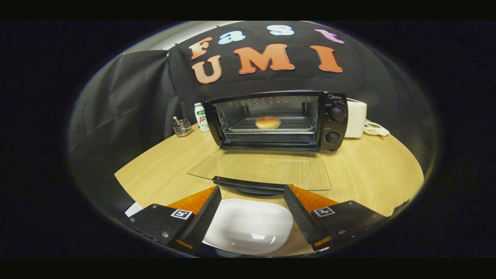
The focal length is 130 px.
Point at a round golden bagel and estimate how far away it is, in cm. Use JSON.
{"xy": [267, 122], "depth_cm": 36.3}
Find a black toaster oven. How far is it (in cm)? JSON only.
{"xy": [291, 136], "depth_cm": 32.2}
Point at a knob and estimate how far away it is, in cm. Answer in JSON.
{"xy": [336, 112], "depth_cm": 21.5}
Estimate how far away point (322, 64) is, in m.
0.565
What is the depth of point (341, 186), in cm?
20.0
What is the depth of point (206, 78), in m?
0.885
